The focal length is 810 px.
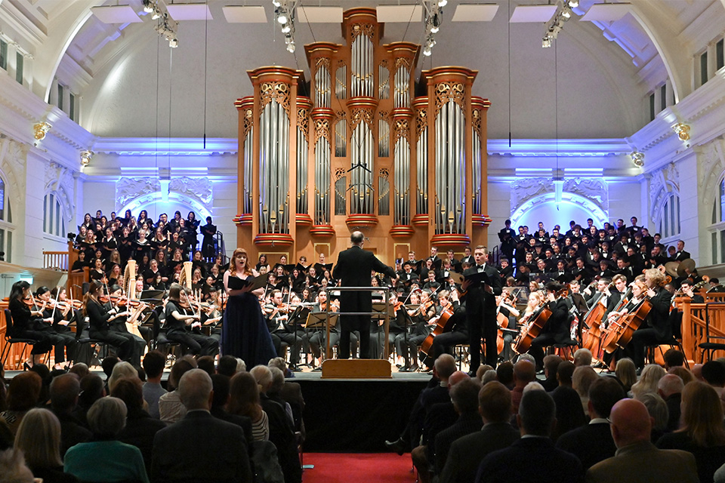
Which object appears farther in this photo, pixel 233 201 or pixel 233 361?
pixel 233 201

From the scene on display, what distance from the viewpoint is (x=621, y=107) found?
17.7 metres

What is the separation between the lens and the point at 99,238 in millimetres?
14078

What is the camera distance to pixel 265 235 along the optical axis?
14242 millimetres

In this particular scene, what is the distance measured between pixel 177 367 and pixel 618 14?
11472mm

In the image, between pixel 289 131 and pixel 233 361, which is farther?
pixel 289 131

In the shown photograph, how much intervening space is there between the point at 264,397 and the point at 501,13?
14.7 m

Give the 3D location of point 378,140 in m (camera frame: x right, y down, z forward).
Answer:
(0.30, -1.85, 14.82)

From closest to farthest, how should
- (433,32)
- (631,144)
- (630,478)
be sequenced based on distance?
(630,478) < (433,32) < (631,144)

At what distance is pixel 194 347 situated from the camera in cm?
870

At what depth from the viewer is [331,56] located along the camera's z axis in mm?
15023

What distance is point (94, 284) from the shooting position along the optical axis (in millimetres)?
8688

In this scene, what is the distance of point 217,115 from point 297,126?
3.71 m

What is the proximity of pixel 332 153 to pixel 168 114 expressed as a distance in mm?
4938

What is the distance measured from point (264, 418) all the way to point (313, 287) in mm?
6803

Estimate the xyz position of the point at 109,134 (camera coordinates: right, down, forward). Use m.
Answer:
(-5.54, -2.34, 17.72)

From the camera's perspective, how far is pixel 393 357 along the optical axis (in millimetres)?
11547

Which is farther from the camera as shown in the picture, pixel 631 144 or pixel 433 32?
pixel 631 144

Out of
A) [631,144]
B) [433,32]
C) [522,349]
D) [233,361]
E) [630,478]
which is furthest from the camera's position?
[631,144]

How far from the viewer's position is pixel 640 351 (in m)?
7.97

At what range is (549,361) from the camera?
505 centimetres

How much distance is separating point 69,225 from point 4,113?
12.5ft

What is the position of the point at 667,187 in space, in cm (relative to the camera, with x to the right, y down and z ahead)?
(610, -108, 1612)
